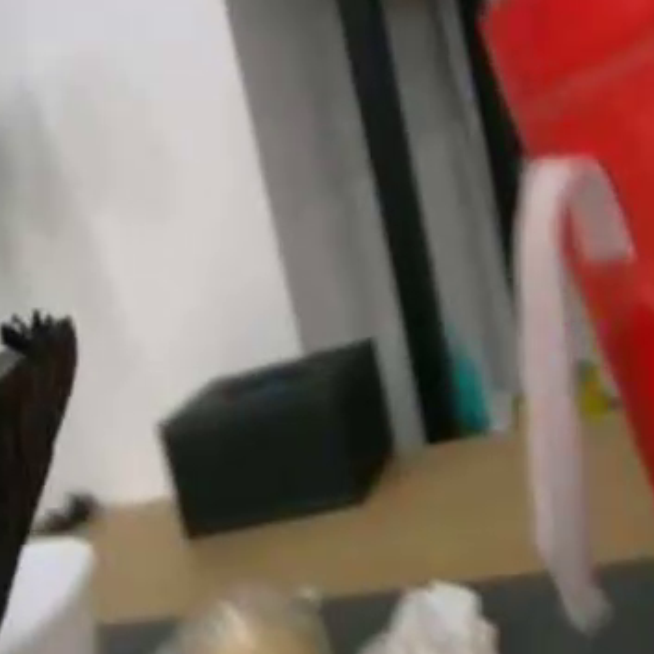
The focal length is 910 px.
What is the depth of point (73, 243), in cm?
106.7
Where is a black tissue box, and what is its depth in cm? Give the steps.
Pixel: (280, 441)
Endpoints: (171, 469), (388, 415)
Span in pixels = √((388 − 171)² + (469 − 415)²) = 224 px
Real span ≈ 22.2 cm
Depth = focal length × real span / span in pixels = 910 × 22.2 / 224 = 90.2 cm
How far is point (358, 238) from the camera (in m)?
1.123
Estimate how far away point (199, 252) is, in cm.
100.6
